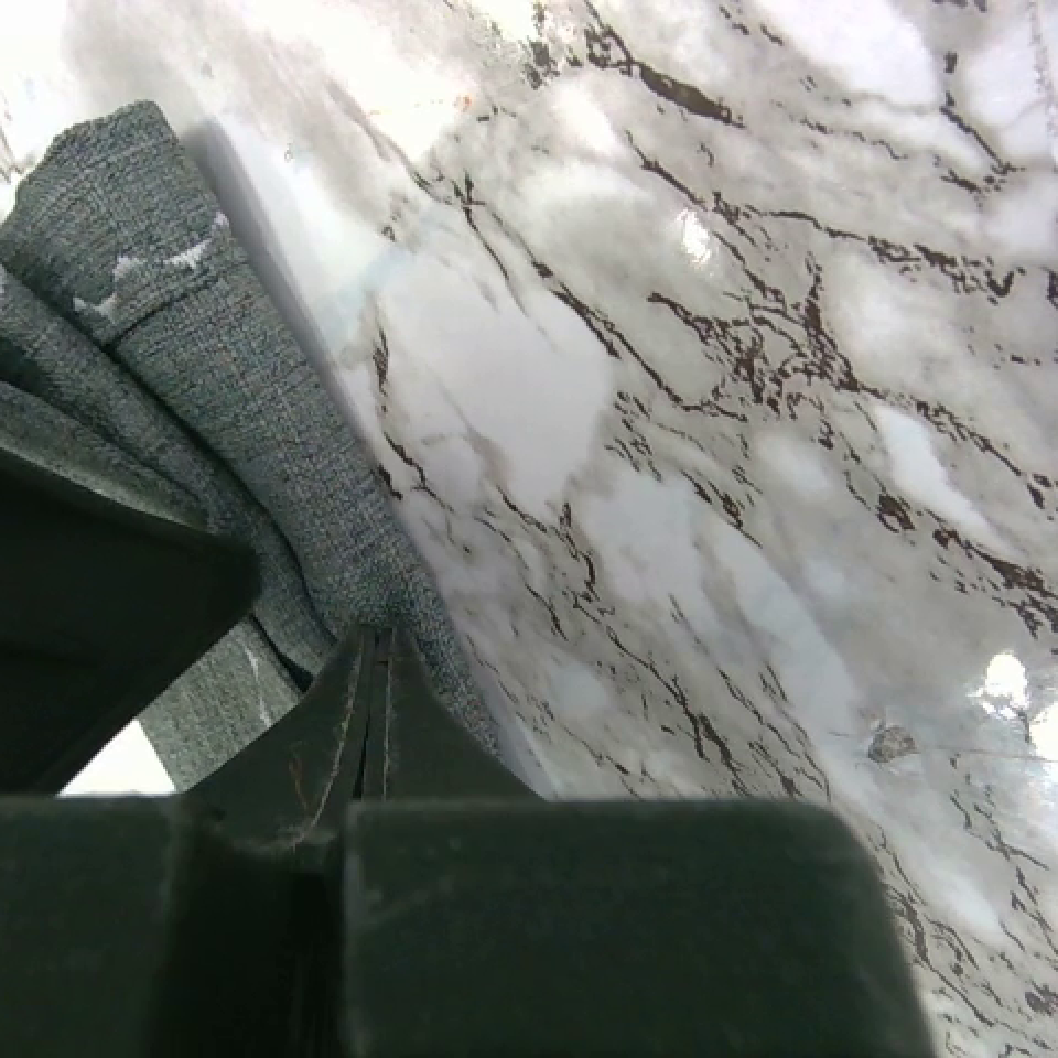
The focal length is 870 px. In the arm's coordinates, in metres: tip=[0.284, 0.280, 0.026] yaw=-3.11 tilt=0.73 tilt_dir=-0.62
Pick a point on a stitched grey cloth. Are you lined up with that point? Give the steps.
Stitched grey cloth: pixel (173, 395)
Going straight down, the gripper lands at: (420, 617)
Gap right in the picture ≈ -0.039 m
Gap up in the picture ≈ 0.039 m
Picture right, in the arm's axes = (cos(yaw), sin(yaw)) = (cos(-3.11), sin(-3.11)) = (-1.000, -0.032)
Picture up, in the arm's axes = (-sin(yaw), cos(yaw)) = (0.032, -1.000)
Move = gap right × picture right + gap up × picture up = -0.039 × (-1.000, -0.032) + 0.039 × (0.032, -1.000) = (0.040, -0.038) m
New position = tip + move = (0.284, 0.280) + (0.040, -0.038) = (0.324, 0.242) m
Distance to move = √(0.040² + (-0.038)²) = 0.055 m
Lined up (within 0.02 m)? 0.055 ≥ 0.02, so no
